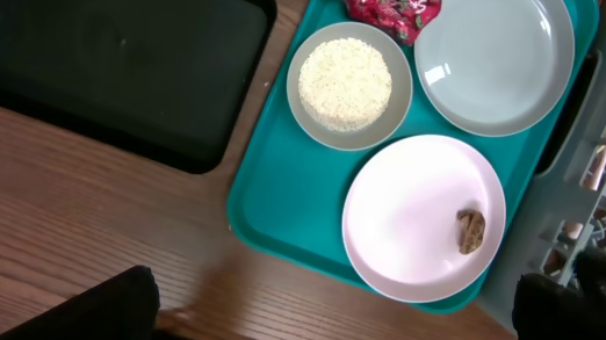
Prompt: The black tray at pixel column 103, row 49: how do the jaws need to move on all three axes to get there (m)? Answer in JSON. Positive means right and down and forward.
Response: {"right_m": -0.226, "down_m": -0.004, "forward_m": 0.300}

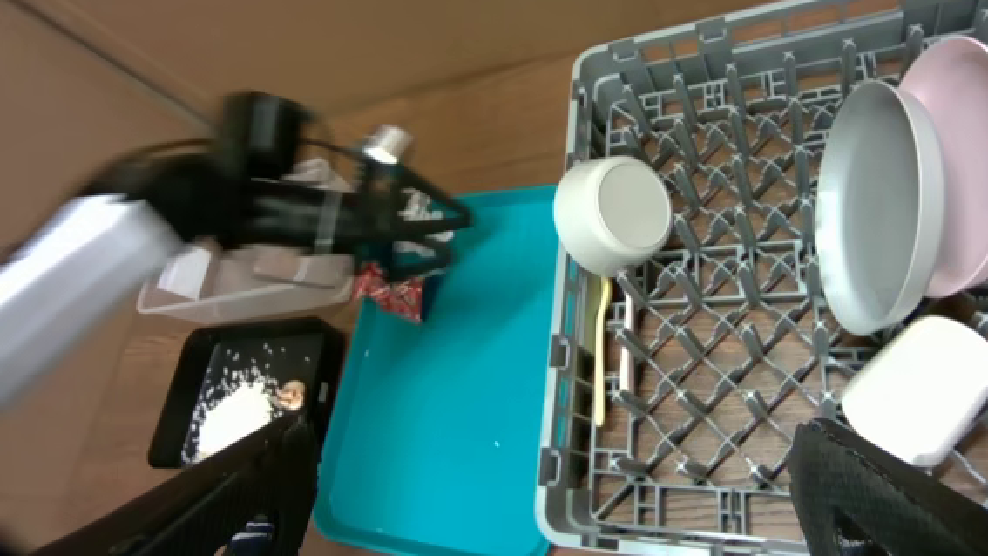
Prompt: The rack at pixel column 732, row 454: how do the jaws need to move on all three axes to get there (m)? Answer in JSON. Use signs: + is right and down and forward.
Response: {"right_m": 0.152, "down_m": 0.298, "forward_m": 0.293}

